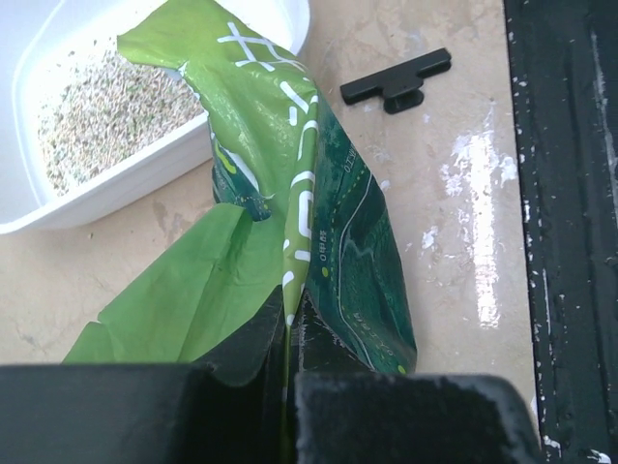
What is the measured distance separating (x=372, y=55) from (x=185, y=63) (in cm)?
24.7

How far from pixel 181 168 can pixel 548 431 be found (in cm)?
36.3

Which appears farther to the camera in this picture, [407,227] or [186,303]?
[407,227]

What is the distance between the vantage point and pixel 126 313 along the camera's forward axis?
0.153 metres

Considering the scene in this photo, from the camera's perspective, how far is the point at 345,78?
35.9 cm

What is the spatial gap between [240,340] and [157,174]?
284 millimetres

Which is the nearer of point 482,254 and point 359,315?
point 359,315

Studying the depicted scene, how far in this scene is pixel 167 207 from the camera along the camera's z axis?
37.7cm

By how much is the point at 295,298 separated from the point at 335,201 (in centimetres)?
6.9

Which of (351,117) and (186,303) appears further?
(351,117)

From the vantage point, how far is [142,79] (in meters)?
0.396

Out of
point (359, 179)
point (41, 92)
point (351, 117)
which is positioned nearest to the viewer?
point (359, 179)

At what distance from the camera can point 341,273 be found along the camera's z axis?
17.0 cm

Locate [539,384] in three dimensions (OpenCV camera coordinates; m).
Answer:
(0.167, 0.110, 0.267)

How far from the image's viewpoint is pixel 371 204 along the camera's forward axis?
191mm

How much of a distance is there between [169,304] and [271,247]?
50mm

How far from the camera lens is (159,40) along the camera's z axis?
16.9 centimetres

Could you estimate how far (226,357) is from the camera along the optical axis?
8.1 cm

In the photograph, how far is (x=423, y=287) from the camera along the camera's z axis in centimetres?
30.3

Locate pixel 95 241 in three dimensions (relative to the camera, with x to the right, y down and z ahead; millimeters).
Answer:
(-221, 10, 389)

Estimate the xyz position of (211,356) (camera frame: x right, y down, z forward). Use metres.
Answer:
(-0.021, 0.027, 0.082)

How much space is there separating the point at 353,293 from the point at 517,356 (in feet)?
0.590

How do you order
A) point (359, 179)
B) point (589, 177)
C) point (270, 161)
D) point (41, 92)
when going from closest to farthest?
point (270, 161)
point (359, 179)
point (589, 177)
point (41, 92)
